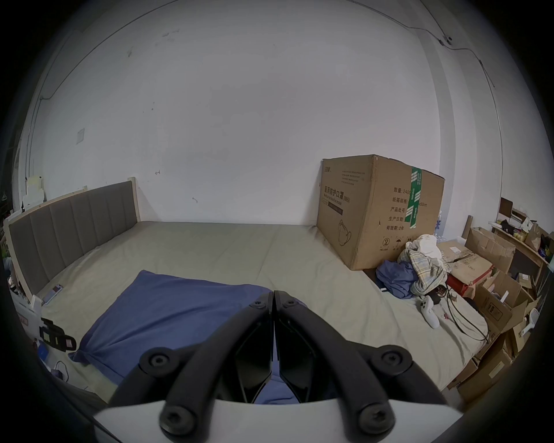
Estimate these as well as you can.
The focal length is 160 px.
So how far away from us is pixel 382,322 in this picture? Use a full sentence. Looking through the camera, pixel 382,322 is about 37.3 cm away.
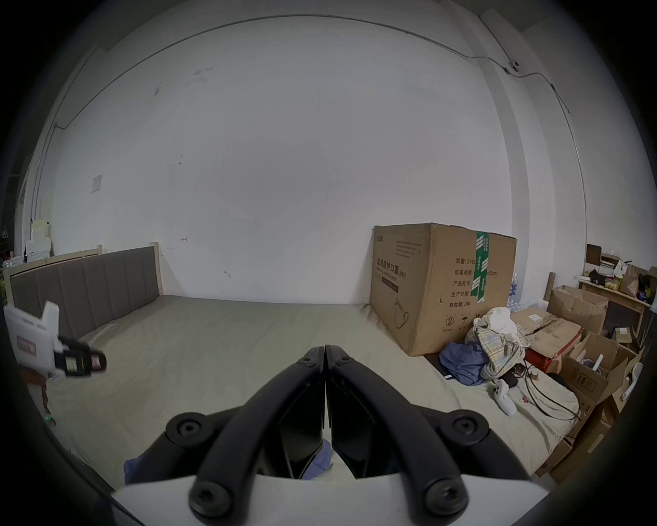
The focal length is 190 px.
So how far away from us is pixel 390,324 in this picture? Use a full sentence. Looking through the camera, pixel 390,324 is about 87.3 cm away.
